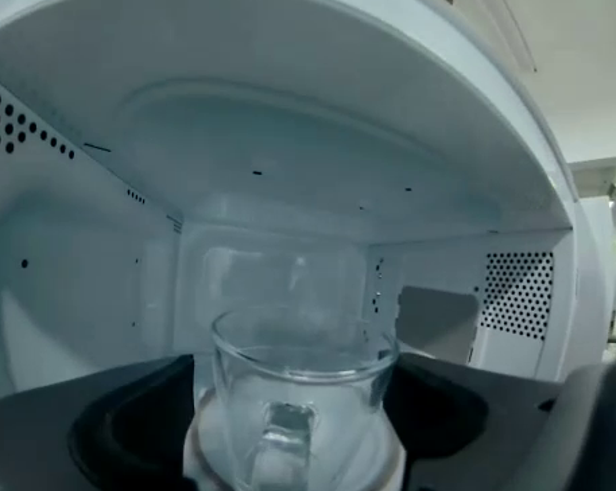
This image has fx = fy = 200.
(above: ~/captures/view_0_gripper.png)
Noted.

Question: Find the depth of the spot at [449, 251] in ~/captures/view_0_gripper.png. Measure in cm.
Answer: 19.3 cm

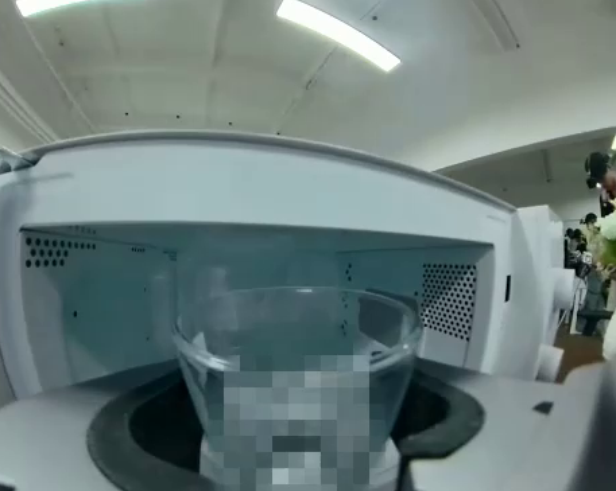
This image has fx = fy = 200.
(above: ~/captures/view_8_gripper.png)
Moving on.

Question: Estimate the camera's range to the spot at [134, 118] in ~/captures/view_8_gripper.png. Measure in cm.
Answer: 302.6 cm

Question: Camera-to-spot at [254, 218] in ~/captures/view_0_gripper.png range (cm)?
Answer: 22.8 cm

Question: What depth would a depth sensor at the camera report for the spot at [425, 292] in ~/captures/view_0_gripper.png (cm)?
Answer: 21.6 cm

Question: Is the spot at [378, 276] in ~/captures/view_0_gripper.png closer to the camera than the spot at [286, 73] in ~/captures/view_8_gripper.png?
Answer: Yep

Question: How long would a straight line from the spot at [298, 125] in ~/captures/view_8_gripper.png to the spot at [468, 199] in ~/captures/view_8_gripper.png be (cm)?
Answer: 470.5 cm

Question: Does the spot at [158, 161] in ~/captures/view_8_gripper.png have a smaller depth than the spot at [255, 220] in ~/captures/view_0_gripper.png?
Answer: Yep

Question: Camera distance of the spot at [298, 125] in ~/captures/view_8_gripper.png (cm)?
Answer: 405.4 cm

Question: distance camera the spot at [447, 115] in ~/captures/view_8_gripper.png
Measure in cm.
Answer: 227.3 cm

